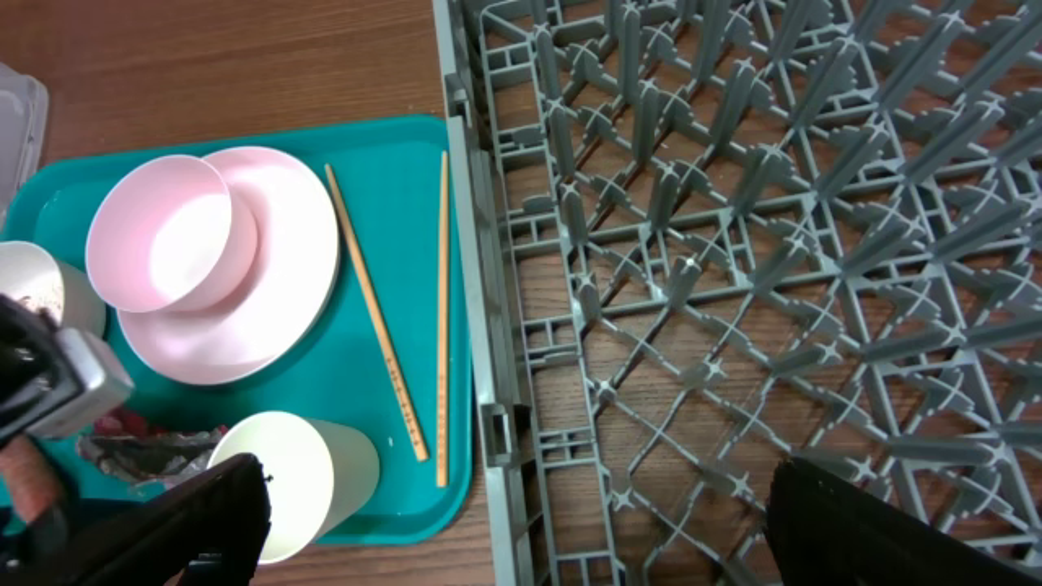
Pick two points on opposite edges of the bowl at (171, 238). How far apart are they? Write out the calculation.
True size ~ 12.2 cm
Edge pixels: (88, 233), (256, 233)
Apparent size = 256 - 88 = 168 px
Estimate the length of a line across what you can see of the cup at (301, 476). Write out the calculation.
True size ~ 7.1 cm
Edge pixels: (268, 412), (329, 529)
Apparent size = sqrt((329 - 268)**2 + (529 - 412)**2) = 132 px
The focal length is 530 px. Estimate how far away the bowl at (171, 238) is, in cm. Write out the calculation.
Distance = focal length * true size / apparent size = 530 * 12.2 / 168 = 38.5 cm
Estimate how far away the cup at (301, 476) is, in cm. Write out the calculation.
Distance = focal length * true size / apparent size = 530 * 7.1 / 132 = 28.5 cm
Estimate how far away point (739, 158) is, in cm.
35.5
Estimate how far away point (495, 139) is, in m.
0.384
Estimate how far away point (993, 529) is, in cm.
28.1
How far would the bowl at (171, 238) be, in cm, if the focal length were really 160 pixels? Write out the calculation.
Distance = focal length * true size / apparent size = 160 * 12.2 / 168 = 11.6 cm
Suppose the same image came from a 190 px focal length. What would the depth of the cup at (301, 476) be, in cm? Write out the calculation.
Distance = focal length * true size / apparent size = 190 * 7.1 / 132 = 10.2 cm
